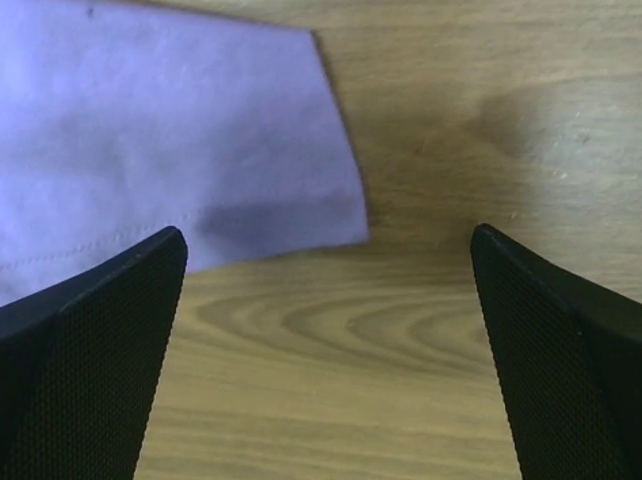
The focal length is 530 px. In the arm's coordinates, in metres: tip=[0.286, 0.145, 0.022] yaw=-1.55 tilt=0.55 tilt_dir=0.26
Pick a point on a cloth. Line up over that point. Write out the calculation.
Cloth: at (81, 125)
Where the gripper would land: (330, 225)
Error right in the image: about -0.071 m
Error up in the image: about 0.030 m
Image right, in the arm's axes = (cos(yaw), sin(yaw)) = (cos(-1.55), sin(-1.55)) = (0.021, -1.000)
Image up, in the arm's axes = (-sin(yaw), cos(yaw)) = (1.000, 0.021)
Move = error right * image right + error up * image up = -0.071 * (0.021, -1.000) + 0.030 * (1.000, 0.021) = (0.029, 0.072) m
Goal = tip + move = (0.286, 0.145) + (0.029, 0.072) = (0.315, 0.217) m
Distance to move = sqrt(0.029^2 + 0.072^2) = 0.078 m
Already lined up (within 0.02 m)? 0.078 >= 0.02, so no
